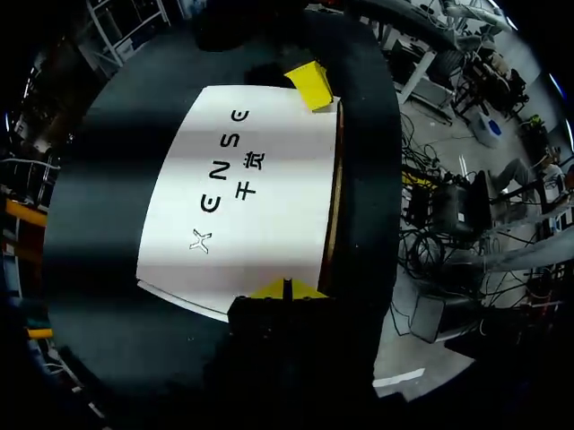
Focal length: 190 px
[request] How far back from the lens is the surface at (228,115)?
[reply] About 146 mm from the camera.
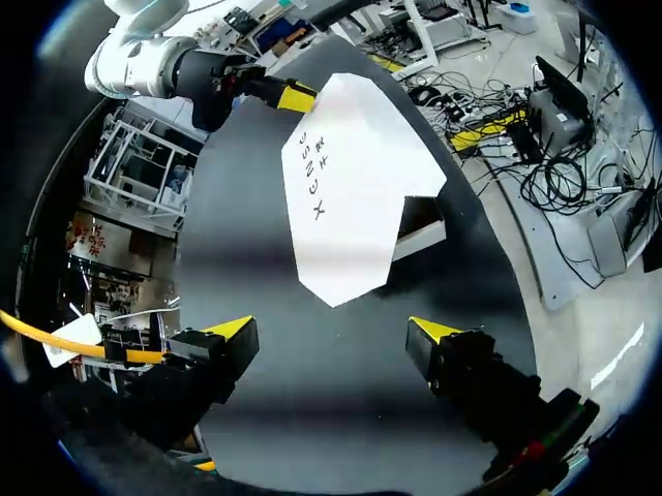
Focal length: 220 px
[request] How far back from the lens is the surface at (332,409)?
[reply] About 195 mm from the camera.
